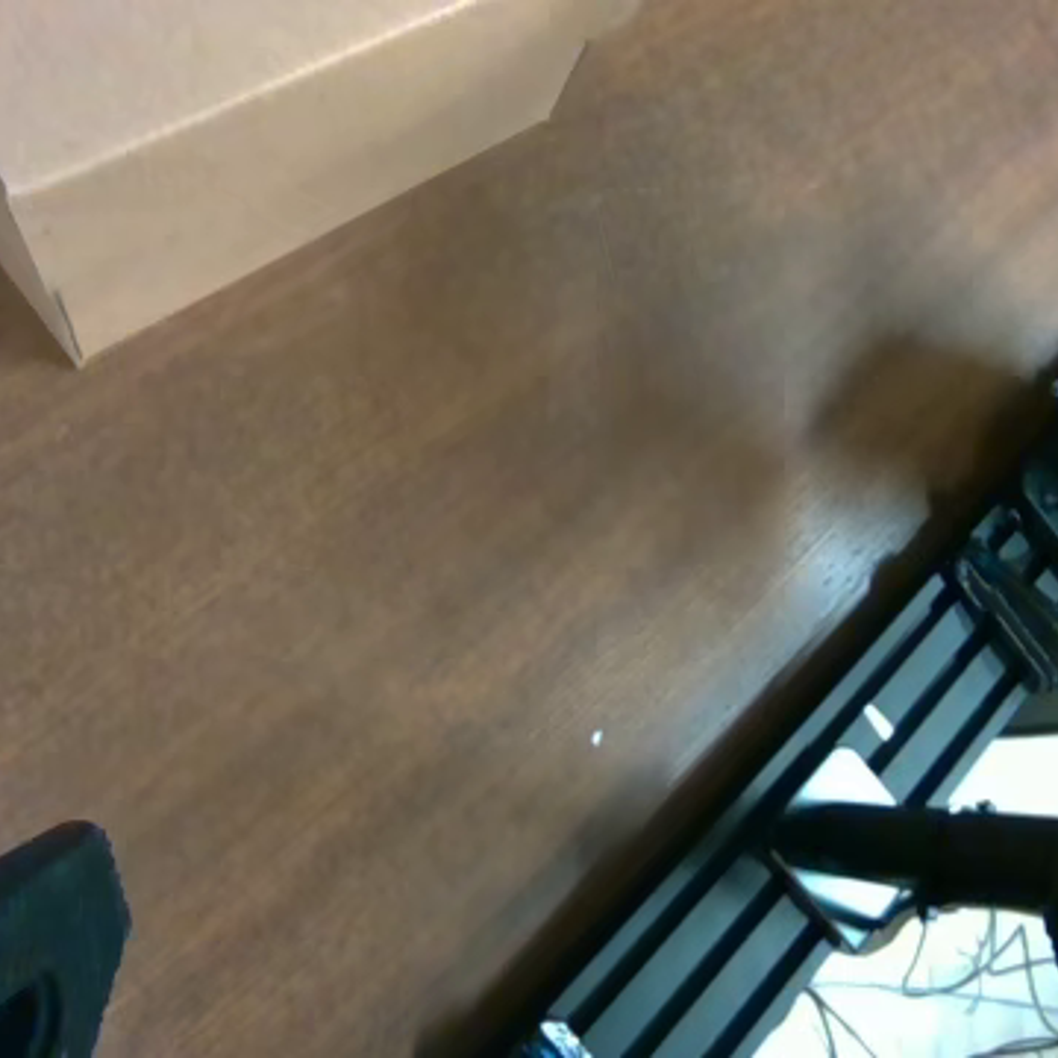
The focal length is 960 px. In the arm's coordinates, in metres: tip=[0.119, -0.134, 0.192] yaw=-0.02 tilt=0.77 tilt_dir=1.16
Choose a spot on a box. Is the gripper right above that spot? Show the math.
Box: pixel (148, 136)
Spot straight below the gripper: (349, 800)
Error right in the picture ≈ -0.065 m
Error up in the picture ≈ 0.140 m
Picture right, in the arm's axes = (cos(yaw), sin(yaw)) = (cos(-0.02), sin(-0.02)) = (1.000, -0.020)
Picture up, in the arm's axes = (-sin(yaw), cos(yaw)) = (0.020, 1.000)
Move = error right × picture right + error up × picture up = -0.065 × (1.000, -0.020) + 0.140 × (0.020, 1.000) = (-0.062, 0.141) m
Goal = tip + move = (0.119, -0.134) + (-0.062, 0.141) = (0.057, 0.007) m
Length of the move = √((-0.062)² + 0.141²) = 0.154 m
Lined up (within 0.02 m)? 0.154 ≥ 0.02, so no
